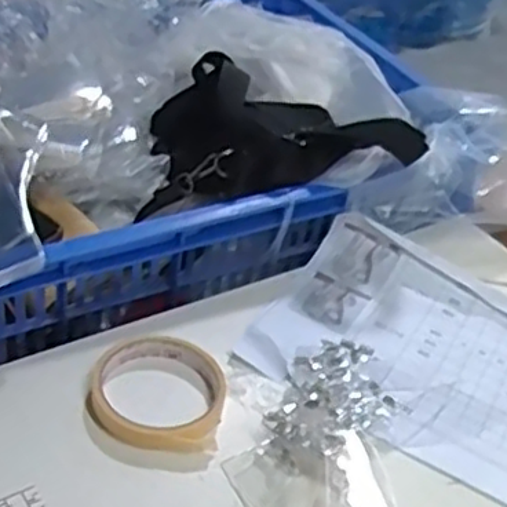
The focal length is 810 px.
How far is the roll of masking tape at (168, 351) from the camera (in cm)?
55.1
